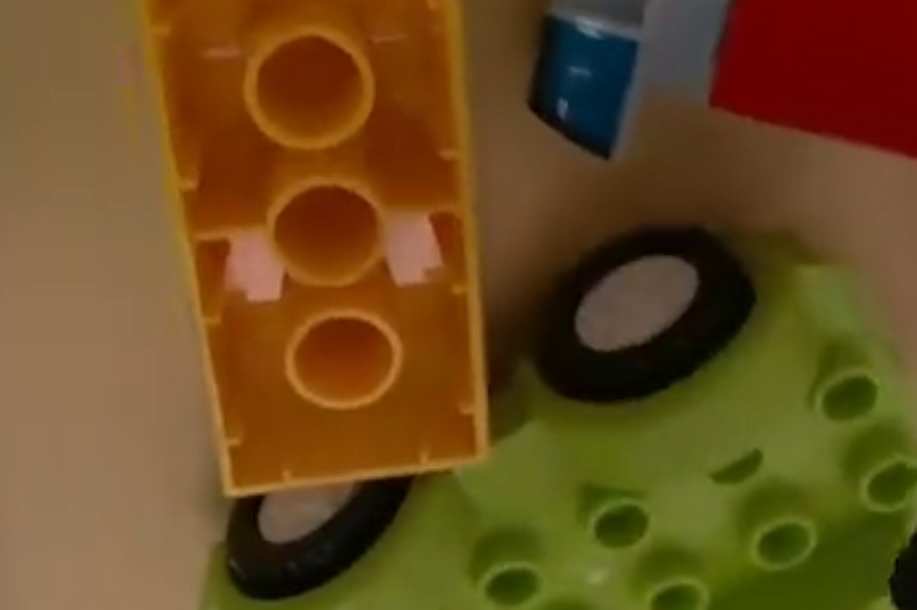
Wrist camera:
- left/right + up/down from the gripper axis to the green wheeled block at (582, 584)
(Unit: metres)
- You'd move 0.022 metres to the right and 0.038 metres down.
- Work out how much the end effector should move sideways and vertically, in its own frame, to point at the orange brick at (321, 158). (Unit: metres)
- The in-plane displacement from the gripper axis to the orange brick at (321, 158) amounts to 0.011 metres to the left and 0.024 metres up.
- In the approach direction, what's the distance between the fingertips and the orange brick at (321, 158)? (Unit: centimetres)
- Still 3.6 centimetres.
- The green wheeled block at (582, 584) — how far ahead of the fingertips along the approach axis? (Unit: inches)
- Roughly 1.3 inches.
